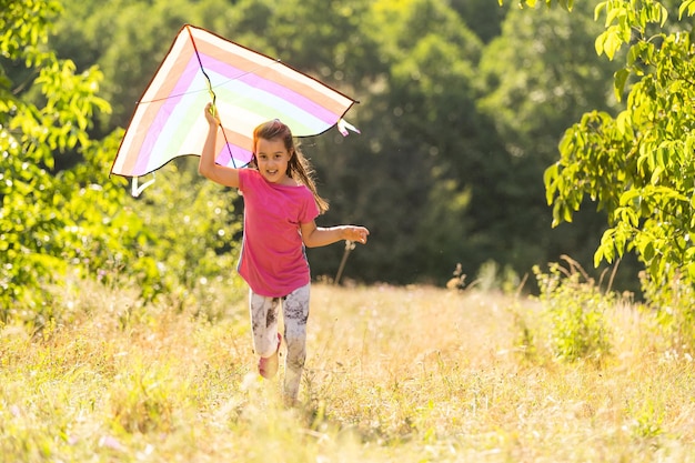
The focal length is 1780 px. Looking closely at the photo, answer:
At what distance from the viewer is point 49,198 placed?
15586 mm

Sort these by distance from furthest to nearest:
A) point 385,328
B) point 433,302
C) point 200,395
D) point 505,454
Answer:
point 433,302
point 385,328
point 200,395
point 505,454

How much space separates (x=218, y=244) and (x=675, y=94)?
12466mm

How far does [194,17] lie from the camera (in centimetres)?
6954

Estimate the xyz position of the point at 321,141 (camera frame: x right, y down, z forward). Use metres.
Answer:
(-0.90, -3.10, 61.37)

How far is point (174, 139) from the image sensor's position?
1046 cm

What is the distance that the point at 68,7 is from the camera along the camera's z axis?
2668 inches

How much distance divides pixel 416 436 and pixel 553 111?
194ft

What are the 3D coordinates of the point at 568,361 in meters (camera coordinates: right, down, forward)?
(1.70, 1.00, 13.69)

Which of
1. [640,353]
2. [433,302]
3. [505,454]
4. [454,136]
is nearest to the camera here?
[505,454]

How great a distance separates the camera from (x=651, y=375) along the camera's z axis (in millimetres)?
11420

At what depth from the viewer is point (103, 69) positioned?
65.4 metres

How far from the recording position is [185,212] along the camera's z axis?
23.5 meters

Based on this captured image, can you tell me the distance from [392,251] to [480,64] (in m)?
17.5

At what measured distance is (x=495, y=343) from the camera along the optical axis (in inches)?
597

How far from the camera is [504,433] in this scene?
24.7ft

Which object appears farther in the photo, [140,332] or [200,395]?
[140,332]

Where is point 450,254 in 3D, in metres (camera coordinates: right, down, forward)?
(3.62, 0.82, 62.69)

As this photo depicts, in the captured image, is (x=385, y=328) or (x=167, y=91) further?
(x=385, y=328)

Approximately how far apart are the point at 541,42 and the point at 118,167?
5716cm

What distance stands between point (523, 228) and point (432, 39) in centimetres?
978

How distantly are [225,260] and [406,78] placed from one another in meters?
46.8

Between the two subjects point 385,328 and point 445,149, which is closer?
point 385,328
